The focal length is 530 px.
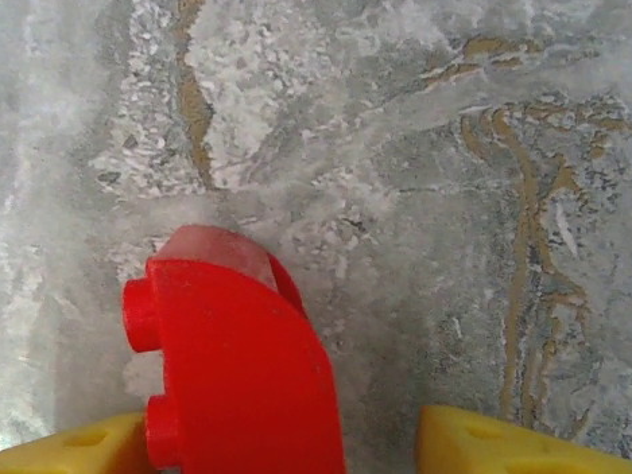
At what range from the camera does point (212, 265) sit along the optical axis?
2.44 inches

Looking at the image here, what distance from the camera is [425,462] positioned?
0.087 meters

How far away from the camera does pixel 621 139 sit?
97 millimetres

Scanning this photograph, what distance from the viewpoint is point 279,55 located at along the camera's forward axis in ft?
0.282

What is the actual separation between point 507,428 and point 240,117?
0.064 m

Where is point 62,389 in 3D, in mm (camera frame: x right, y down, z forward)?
(-44, 27, 88)

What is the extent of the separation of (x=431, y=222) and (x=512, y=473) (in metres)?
0.041

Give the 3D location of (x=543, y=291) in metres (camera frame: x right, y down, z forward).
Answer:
(0.042, 0.010, 0.099)

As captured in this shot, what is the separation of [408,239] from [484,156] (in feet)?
0.064

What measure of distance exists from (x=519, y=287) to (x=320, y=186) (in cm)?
4.1

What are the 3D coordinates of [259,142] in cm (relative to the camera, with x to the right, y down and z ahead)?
(-1.0, -1.6, 8.7)

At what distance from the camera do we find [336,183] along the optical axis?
90mm

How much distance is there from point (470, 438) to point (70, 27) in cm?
8.7

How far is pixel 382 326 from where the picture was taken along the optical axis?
9.5cm

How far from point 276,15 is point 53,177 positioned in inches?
1.78

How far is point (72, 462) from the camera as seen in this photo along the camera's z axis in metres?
0.069

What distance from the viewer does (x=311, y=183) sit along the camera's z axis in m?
0.090

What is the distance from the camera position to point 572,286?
100 mm
